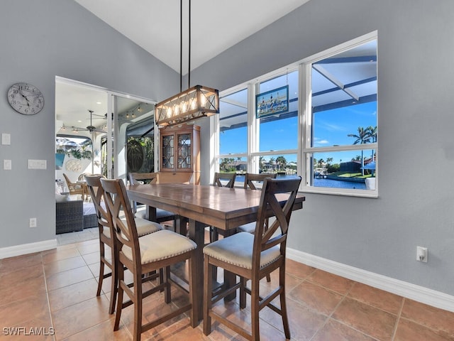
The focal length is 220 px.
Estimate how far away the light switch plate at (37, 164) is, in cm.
290.8
